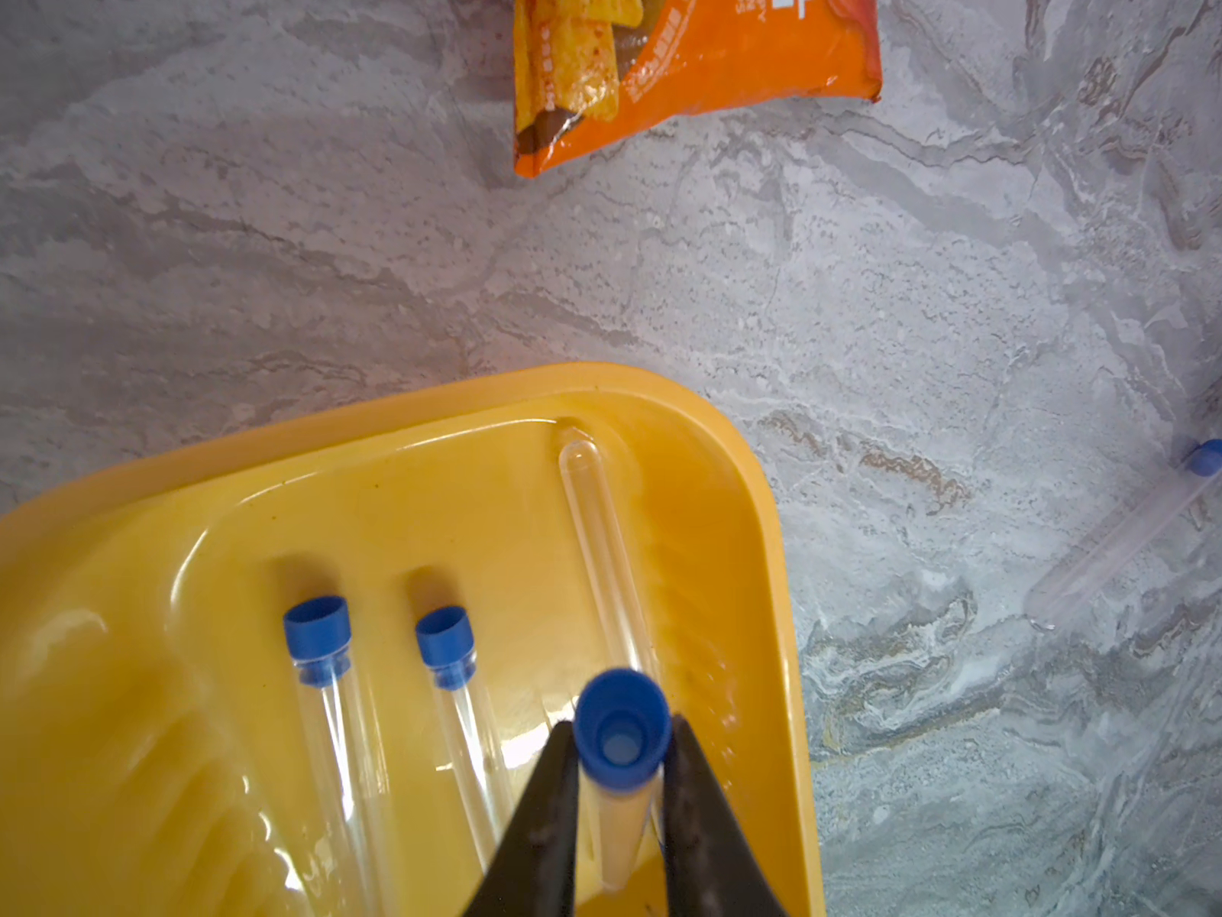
is the blue cap at (620, 727) thinner than 3 centimeters across
(Y/N) -> Y
how far away is the blue cap at (620, 727) from the camera in this shot
Answer in centimeters. Answer in a sentence. -> The depth is 8.8 centimeters.
